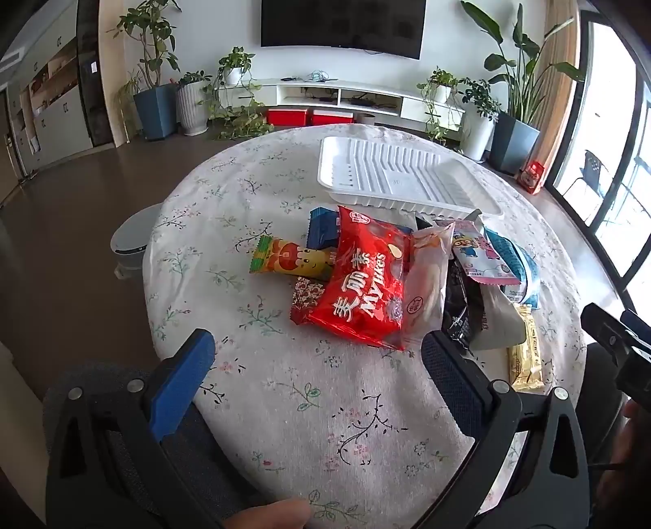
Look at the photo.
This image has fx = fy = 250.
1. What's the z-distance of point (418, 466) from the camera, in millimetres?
122 mm
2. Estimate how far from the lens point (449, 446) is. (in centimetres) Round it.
13 cm
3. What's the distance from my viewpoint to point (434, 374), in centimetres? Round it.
9 cm
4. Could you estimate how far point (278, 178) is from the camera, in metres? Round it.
0.38 m
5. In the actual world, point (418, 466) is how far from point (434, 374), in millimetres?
105 mm
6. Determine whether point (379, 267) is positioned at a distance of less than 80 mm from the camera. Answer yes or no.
no
